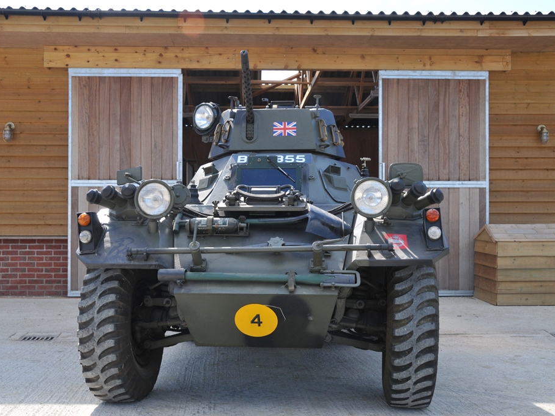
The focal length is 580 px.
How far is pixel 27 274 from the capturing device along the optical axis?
1037 centimetres

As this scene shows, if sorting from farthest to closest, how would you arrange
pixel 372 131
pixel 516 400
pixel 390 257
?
pixel 372 131 > pixel 516 400 > pixel 390 257

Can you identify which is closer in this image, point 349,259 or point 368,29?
point 349,259

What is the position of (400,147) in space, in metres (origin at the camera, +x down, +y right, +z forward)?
(-1.07, 2.19, 10.37)

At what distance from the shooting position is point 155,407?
4.30m

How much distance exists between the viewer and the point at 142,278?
15.2 ft

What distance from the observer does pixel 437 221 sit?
4147 millimetres

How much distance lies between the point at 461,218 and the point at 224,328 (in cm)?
723

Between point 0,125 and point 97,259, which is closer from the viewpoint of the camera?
point 97,259

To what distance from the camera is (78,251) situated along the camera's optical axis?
4.15 meters

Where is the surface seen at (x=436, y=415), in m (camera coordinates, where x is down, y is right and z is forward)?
(1.48, 1.13, 4.15)

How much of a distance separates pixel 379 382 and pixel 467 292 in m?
5.78

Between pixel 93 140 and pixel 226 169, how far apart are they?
16.0ft

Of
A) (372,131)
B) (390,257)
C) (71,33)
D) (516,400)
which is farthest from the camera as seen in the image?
(372,131)

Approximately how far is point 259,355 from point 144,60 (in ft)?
19.9

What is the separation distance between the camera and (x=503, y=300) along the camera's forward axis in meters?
9.31

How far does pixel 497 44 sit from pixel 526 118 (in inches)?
61.2

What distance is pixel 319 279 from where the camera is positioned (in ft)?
12.8

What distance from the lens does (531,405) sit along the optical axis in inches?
176

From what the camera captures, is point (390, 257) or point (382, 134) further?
point (382, 134)

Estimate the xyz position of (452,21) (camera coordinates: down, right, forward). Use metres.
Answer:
(-3.06, 2.87, 9.57)

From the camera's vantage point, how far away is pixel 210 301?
3.95m

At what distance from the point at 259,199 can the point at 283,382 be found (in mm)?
1726
